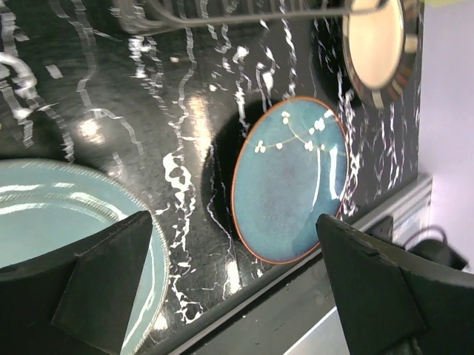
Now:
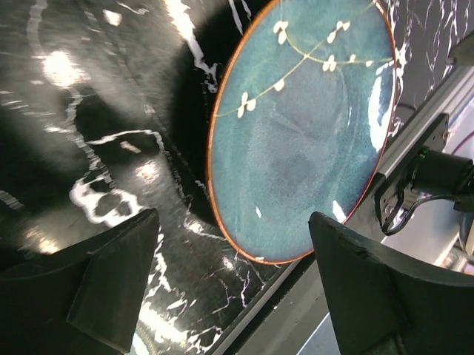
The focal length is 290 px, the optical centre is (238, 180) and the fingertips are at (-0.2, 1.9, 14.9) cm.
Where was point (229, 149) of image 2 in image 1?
[246, 168]
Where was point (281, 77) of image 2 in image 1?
[281, 141]
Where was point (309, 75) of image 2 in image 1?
[296, 147]
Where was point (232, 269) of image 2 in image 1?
[224, 259]
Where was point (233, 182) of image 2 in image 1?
[243, 187]
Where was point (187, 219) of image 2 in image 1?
[210, 204]
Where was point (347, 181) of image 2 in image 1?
[311, 226]
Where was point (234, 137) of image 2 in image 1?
[250, 163]
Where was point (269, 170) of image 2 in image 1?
[263, 194]
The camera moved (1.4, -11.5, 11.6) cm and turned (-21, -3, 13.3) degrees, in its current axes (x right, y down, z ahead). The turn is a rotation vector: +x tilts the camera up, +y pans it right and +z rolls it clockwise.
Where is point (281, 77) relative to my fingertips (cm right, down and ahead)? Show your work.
Same point in image 1: (281, 141)
Lens distortion: small
Corrected for the turn = (281, 141) rotated by (21, 3, -13.3) degrees = (278, 9)
Disparity in y = 9 - 77 = -68 px
Pixels from centre = 9 - 180 = -171 px
Depth = (focal length * move down - pixels from centre * move ahead) / disparity = (290 * (-11.5) - (-171) * 11.6) / (-68) = (-3335 - (-1983.6)) / (-68) = -1351.4 / (-68) = 19.9 cm
Right of the camera = (x - centre x) * depth / focal length = (281 - 238) * 19.9 / 290 = 3.0 cm
Down from the camera = (y - centre y) * depth / focal length = (77 - 180) * 19.9 / 290 = -7.1 cm
Offset = (right, down, depth) - fingertips = (3.0, -7.1, 19.9) - (-0.2, 1.9, 14.9) = (3.2, -9.0, 5.0) cm
Between the fingers? no
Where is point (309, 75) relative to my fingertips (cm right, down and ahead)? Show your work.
Same point in image 1: (296, 147)
Lens distortion: small
Corrected for the turn = (296, 147) rotated by (21, 3, -13.3) degrees = (297, 12)
Disparity in y = 12 - 75 = -63 px
Pixels from centre = 12 - 180 = -168 px
Depth = (focal length * move down - pixels from centre * move ahead) / disparity = (290 * (-11.5) - (-168) * 11.6) / (-63) = (-3335 - (-1948.8)) / (-63) = -1386.2 / (-63) = 22.0 cm
Right of the camera = (x - centre x) * depth / focal length = (309 - 238) * 22.0 / 290 = 5.4 cm
Down from the camera = (y - centre y) * depth / focal length = (75 - 180) * 22.0 / 290 = -8.0 cm
Offset = (right, down, depth) - fingertips = (5.4, -8.0, 22.0) - (-0.2, 1.9, 14.9) = (5.6, -9.9, 7.1) cm
Between the fingers? no
